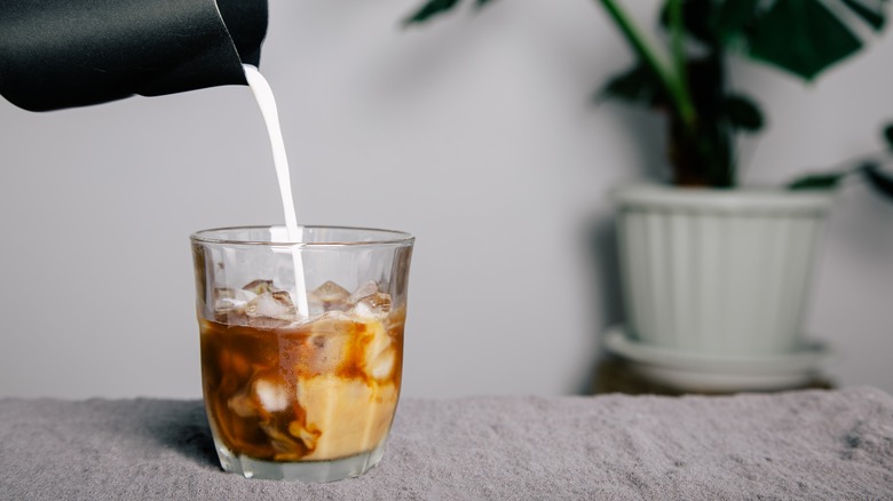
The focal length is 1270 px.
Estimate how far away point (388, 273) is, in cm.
47.6
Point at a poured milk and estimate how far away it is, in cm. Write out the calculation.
Location: (282, 176)
Opposite edges: (257, 69), (307, 313)
Span in pixels = √((307 − 257)² + (313 − 69)²) = 249 px
True span ≈ 9.9 cm
Depth = focal length × true span / span in pixels = 1270 × 9.9 / 249 = 50.5 cm
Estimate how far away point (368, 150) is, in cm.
98.6
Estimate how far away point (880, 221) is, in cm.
102.5
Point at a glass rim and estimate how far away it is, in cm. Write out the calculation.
Location: (340, 243)
Opposite edges: (189, 236), (413, 238)
Span in pixels = √((413 − 189)² + (238 − 236)²) = 224 px
True span ≈ 8.7 cm
Depth = focal length × true span / span in pixels = 1270 × 8.7 / 224 = 49.3 cm
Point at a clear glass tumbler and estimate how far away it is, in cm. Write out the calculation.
Location: (301, 346)
Opposite edges: (299, 478), (303, 227)
Span in pixels = √((303 − 299)² + (478 − 227)²) = 251 px
True span ≈ 9.2 cm
Depth = focal length × true span / span in pixels = 1270 × 9.2 / 251 = 46.5 cm
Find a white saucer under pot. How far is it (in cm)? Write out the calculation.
Location: (719, 365)
Opposite edges: (605, 344), (818, 372)
Span in pixels = √((818 − 605)² + (372 − 344)²) = 215 px
True span ≈ 15.1 cm
Depth = focal length × true span / span in pixels = 1270 × 15.1 / 215 = 89.2 cm
